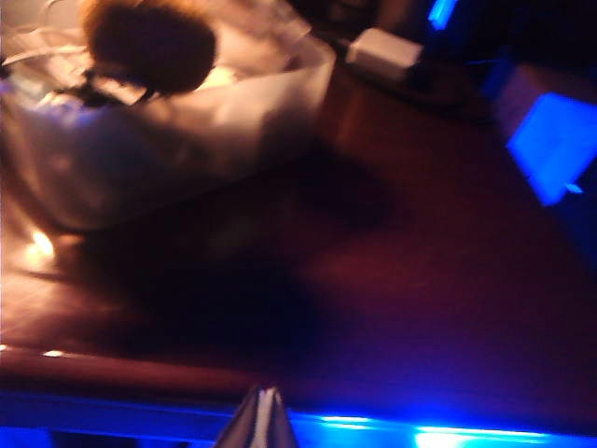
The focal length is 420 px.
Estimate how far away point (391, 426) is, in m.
0.226
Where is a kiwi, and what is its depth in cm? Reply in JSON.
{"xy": [156, 44], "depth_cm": 21.4}
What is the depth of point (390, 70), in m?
0.519
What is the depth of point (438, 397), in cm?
23.8
